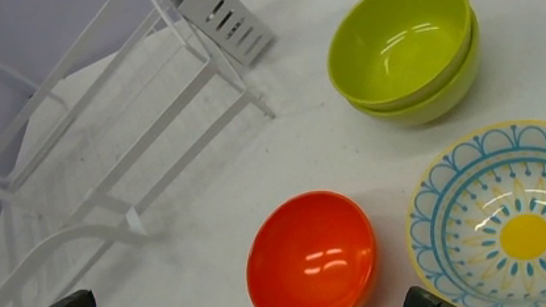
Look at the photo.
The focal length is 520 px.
the bowl at [313, 253] left or right of hand:
right
fingertips to the bowl at [313, 253] along approach axis (cm):
17.3
